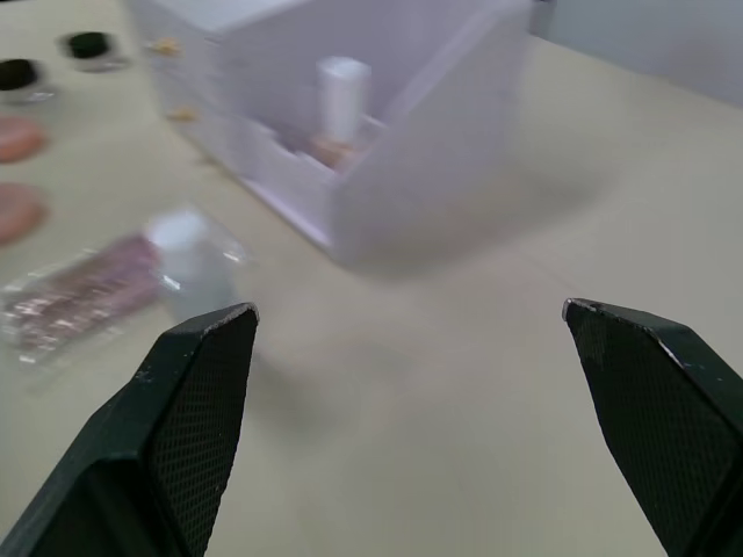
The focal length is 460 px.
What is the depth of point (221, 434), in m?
0.075
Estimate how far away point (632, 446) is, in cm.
7.6
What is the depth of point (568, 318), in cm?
9.9
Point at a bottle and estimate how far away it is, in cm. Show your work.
Location: (194, 275)
Edge pixels: (158, 273), (222, 252)
Size in pixels = √((222 − 158)² + (273 − 252)²) = 67 px
True size ≈ 2.7 cm
Distance = focal length × true size ÷ size in pixels = 460 × 2.7 ÷ 67 = 18.5 cm
